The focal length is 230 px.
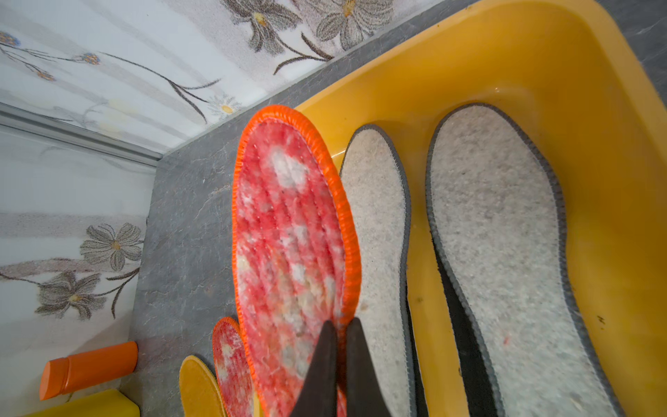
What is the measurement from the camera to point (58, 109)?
446 mm

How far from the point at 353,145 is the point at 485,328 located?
173 millimetres

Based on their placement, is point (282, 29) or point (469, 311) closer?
point (469, 311)

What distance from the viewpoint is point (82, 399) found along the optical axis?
422mm

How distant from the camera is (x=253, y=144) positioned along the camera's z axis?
0.126 m

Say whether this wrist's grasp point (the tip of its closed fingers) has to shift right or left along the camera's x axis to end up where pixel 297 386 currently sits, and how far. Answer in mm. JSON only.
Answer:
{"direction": "left", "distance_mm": 19}

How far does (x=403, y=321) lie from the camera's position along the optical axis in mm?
176

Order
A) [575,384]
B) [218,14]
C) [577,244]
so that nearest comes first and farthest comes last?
[575,384], [577,244], [218,14]

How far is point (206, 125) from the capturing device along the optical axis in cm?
49.5

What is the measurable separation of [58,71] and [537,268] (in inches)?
25.40

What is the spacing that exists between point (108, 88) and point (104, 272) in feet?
1.223

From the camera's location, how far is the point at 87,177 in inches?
20.37

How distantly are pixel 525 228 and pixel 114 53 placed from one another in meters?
0.528

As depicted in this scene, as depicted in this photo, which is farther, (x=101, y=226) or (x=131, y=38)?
(x=101, y=226)

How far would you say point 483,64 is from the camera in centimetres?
16.9

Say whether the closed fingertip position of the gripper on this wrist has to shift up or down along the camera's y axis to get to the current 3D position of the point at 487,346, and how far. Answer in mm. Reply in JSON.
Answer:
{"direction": "down", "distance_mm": 35}

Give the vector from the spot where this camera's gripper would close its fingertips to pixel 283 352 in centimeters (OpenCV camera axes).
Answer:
(-2.7, 1.7, 1.8)

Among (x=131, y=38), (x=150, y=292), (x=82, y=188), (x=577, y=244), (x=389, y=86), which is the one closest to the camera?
(x=577, y=244)

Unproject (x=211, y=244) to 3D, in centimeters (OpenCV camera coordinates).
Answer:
(-20.9, 6.4, 38.8)

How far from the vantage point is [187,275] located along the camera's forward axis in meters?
0.410

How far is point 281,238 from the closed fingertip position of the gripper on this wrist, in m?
0.051

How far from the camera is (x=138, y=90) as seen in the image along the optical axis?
40.6cm

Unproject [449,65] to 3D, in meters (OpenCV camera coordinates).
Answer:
(0.081, -0.093, 0.172)

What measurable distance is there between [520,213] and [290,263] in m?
0.151

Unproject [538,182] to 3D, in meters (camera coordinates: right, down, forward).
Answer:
(0.132, -0.012, 0.154)

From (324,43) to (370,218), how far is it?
0.246m

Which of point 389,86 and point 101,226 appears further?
point 101,226
